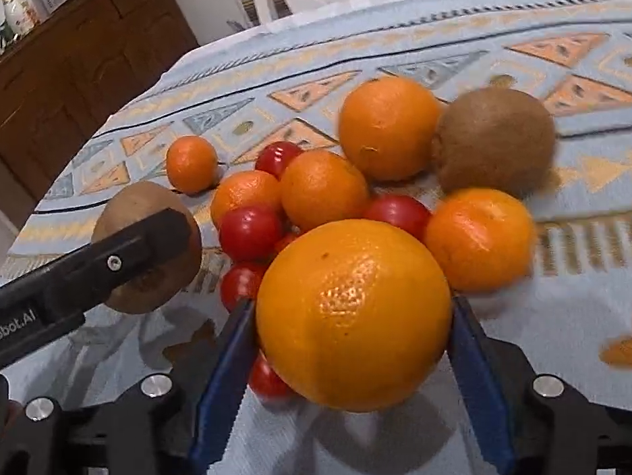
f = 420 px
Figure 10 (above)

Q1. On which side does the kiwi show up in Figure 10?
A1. Right

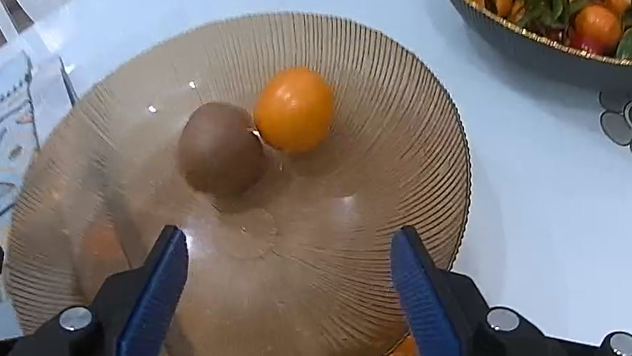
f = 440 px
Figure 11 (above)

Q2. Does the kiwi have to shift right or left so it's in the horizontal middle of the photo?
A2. Right

